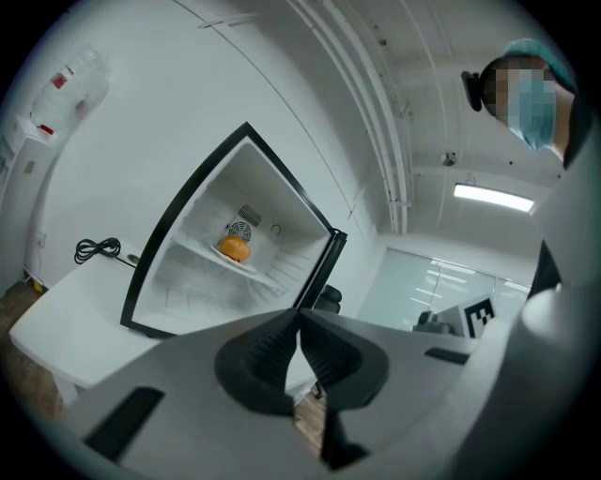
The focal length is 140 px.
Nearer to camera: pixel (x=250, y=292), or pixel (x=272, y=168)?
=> pixel (x=272, y=168)
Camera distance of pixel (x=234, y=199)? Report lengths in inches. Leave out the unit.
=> 17.3
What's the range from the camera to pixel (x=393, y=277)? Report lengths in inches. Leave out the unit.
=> 103.7
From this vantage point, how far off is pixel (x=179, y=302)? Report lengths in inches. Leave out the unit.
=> 11.6
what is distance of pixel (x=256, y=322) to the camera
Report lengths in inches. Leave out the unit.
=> 3.1
